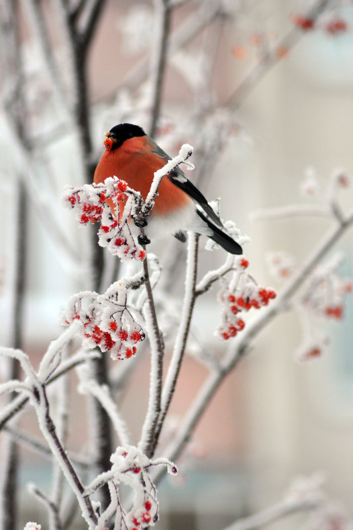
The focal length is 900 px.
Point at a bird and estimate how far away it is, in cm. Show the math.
Location: (171, 189)
Endpoints: (105, 135), (242, 253)
Apparent span = √((242 - 105)² + (253 - 135)²) = 181 px
Actual span ≈ 14.8 cm
Depth = focal length × actual span / apparent span = 900 × 14.8 / 181 = 73.6 cm
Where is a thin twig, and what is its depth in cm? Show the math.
Location: (154, 369)
Endpoints: (142, 230), (150, 456)
Apparent span = √((150 - 142)² + (456 - 230)²) = 226 px
Actual span ≈ 18.4 cm
Depth = focal length × actual span / apparent span = 900 × 18.4 / 226 = 73.3 cm
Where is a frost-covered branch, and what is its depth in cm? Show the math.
Location: (181, 327)
Endpoints: (155, 441), (197, 236)
Apparent span = √((197 - 155)² + (441 - 236)²) = 209 px
Actual span ≈ 17.2 cm
Depth = focal length × actual span / apparent span = 900 × 17.2 / 209 = 74.1 cm
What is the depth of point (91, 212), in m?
0.62
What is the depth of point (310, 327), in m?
0.97
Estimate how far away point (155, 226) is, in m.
0.72
